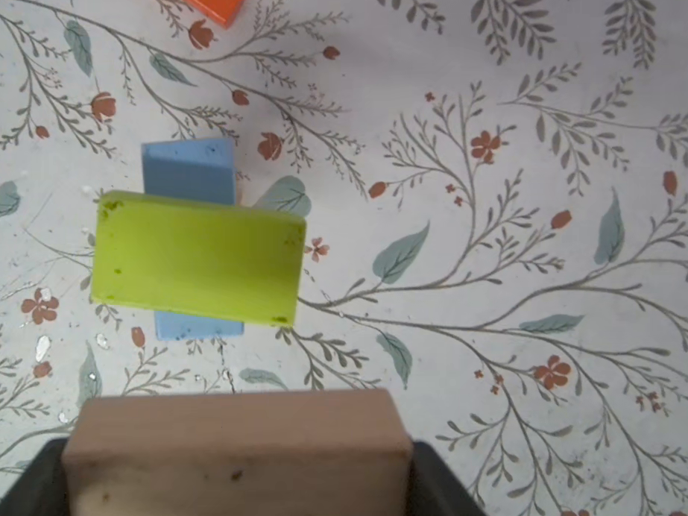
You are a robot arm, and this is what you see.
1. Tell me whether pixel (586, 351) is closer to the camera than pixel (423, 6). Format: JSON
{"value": false}
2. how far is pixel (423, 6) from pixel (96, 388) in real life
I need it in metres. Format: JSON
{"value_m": 0.224}
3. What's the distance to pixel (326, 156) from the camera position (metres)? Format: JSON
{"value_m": 0.227}
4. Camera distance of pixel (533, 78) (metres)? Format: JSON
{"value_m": 0.236}
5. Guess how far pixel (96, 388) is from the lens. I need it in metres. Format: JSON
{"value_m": 0.232}
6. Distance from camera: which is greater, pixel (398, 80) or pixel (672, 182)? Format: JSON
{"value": "pixel (672, 182)"}
